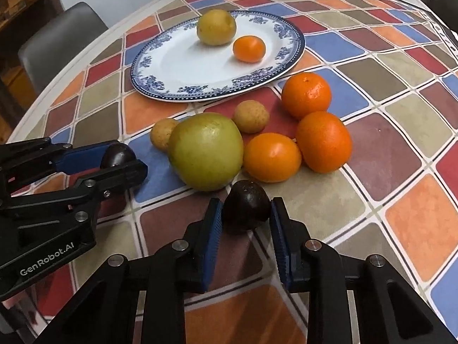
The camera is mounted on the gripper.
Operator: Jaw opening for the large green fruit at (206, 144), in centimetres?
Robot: About 4.4 cm.
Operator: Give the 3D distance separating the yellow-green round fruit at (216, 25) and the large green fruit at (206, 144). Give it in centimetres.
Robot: About 18.1 cm.
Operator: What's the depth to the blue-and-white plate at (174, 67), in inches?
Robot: About 9.4 in.
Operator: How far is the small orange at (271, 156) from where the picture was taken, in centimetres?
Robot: About 13.1 cm.
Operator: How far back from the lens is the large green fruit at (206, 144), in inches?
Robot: About 4.7 in.
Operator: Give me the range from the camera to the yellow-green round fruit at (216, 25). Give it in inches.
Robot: About 9.1 in.
